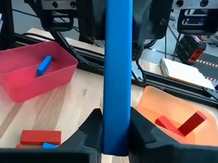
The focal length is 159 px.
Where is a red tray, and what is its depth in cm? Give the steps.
Location: (32, 69)
Opposite edges: (26, 45), (46, 92)
Size in pixels = sqrt((46 - 26)^2 + (92 - 45)^2) = 51 px
True size: about 13.8 cm
Distance = focal length * true size / size in pixels = 159 * 13.8 / 51 = 43.0 cm
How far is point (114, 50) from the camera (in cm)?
8.5
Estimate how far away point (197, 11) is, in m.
0.155
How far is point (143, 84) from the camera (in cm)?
51.6
